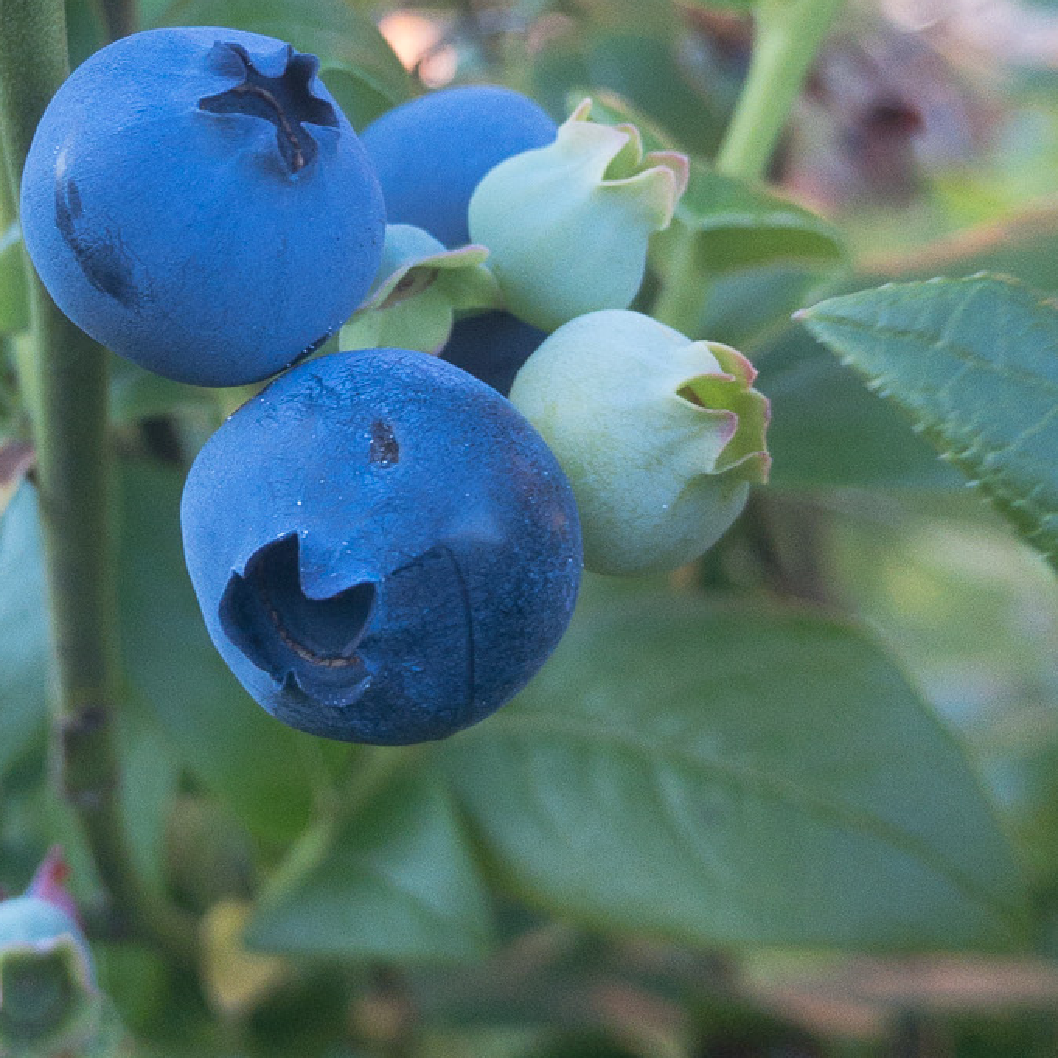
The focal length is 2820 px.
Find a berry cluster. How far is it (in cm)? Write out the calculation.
Pixel: (379, 443)
Endpoints: (106, 48), (577, 595)
Size in pixels = sqrt((577 - 106)**2 + (595 - 48)**2) = 722 px
Physical size ~ 2.6 cm
Depth = focal length * physical size / size in pixels = 2820 * 2.6 / 722 = 10.2 cm
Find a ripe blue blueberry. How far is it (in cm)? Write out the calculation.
Pixel: (379, 549)
Endpoints: (226, 421), (532, 673)
Size in pixels = sqrt((532 - 226)**2 + (673 - 421)**2) = 396 px
Physical size ~ 1.4 cm
Depth = focal length * physical size / size in pixels = 2820 * 1.4 / 396 = 10.0 cm
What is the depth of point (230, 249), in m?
0.101
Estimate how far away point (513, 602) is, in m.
0.100
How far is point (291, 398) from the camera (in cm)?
10.2
